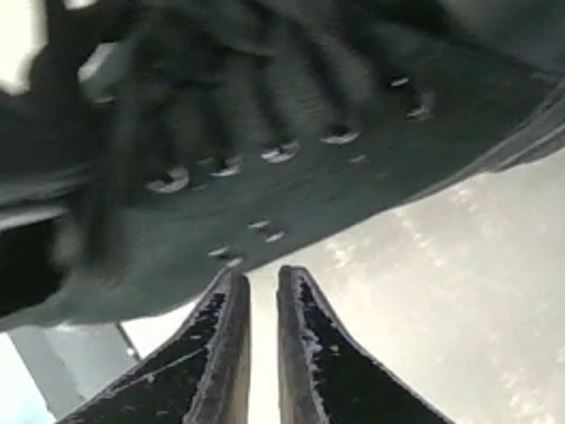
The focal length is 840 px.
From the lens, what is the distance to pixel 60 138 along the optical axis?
0.547 ft

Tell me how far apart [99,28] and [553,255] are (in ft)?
0.36

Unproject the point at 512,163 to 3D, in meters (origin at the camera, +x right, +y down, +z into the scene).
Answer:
(0.044, -0.009, 0.159)

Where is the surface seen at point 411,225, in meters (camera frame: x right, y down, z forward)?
(0.033, 0.003, 0.214)

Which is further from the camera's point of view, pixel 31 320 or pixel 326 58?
pixel 31 320

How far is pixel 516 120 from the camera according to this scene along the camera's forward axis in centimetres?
13.6

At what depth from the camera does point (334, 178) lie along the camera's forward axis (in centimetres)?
16.4

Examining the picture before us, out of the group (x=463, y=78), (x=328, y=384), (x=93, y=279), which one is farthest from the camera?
(x=93, y=279)

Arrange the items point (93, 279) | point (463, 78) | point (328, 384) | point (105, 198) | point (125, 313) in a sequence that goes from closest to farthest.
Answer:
point (328, 384)
point (463, 78)
point (105, 198)
point (93, 279)
point (125, 313)

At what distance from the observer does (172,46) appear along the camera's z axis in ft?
0.55

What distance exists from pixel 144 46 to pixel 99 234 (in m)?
0.05

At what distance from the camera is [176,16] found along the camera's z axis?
0.17m

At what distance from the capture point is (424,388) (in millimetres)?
234

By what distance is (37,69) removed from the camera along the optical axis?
0.17m

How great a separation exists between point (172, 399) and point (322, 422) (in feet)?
0.06

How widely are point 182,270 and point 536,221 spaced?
8.5cm

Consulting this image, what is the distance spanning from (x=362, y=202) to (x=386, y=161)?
0.02m

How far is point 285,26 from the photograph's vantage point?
0.480 feet

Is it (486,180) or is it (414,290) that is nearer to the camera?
(486,180)

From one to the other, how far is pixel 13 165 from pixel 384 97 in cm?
7.1

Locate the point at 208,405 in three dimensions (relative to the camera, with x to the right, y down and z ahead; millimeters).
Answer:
(-8, 20, 88)

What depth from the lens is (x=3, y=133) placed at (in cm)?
16.1

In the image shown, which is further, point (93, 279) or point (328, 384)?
point (93, 279)
